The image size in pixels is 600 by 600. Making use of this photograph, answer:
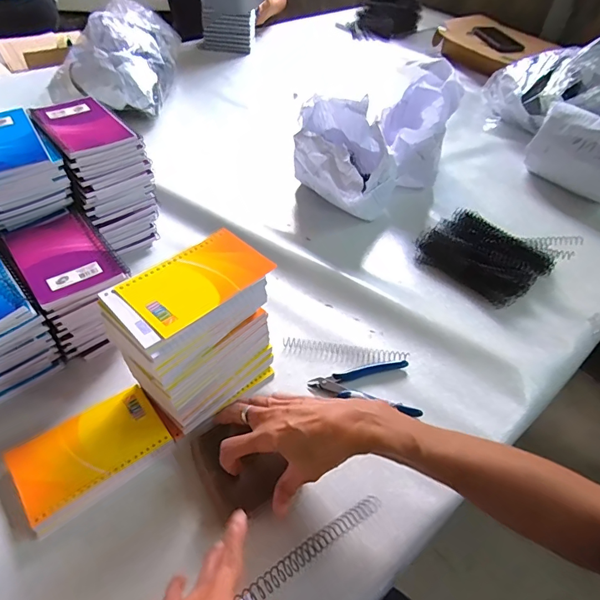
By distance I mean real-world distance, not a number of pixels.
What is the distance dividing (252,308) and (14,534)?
0.284m

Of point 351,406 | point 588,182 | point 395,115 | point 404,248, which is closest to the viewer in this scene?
point 351,406

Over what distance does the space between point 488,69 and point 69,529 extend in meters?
1.403

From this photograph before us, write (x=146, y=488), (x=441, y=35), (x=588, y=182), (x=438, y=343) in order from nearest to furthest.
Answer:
(x=146, y=488), (x=438, y=343), (x=588, y=182), (x=441, y=35)

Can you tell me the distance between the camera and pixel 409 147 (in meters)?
0.716

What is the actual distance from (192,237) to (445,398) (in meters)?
0.435

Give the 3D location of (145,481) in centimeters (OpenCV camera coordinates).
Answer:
(-14.7, 17.3, 40.0)

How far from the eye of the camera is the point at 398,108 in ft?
2.790

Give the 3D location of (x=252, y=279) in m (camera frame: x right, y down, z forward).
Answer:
(-0.046, -0.020, 0.400)

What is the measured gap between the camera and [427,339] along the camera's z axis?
1.758 ft

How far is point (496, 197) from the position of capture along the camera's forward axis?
0.788 metres

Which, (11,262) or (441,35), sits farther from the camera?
(441,35)

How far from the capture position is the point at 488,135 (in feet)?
3.142

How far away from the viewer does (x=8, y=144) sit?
0.484 meters

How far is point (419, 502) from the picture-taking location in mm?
401

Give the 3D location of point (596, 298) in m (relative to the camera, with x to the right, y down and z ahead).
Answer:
(0.429, -0.002, 0.606)

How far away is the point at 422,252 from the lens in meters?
0.644

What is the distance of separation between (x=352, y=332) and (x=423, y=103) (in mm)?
560

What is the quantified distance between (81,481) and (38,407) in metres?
0.108

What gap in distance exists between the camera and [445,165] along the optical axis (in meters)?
0.848

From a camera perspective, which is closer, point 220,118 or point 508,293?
point 508,293

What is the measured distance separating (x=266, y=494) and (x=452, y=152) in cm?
77.8

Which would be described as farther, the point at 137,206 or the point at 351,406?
the point at 137,206
